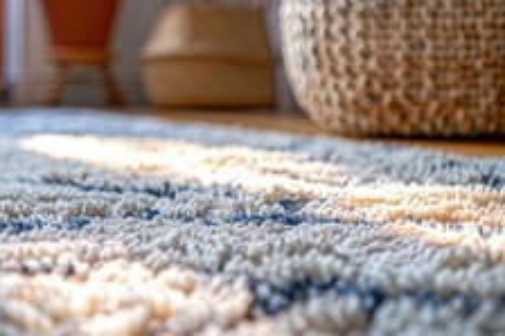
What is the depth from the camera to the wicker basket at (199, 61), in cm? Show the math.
Opposite edges: (139, 54), (274, 54)
True size across the line of sight ≈ 26.0 cm
Size in the image = 274 - 139 = 135 px
Focal length ≈ 1160 px
Distance = focal length · true size / size in the image = 1160 · 26.0 / 135 = 223.4 cm
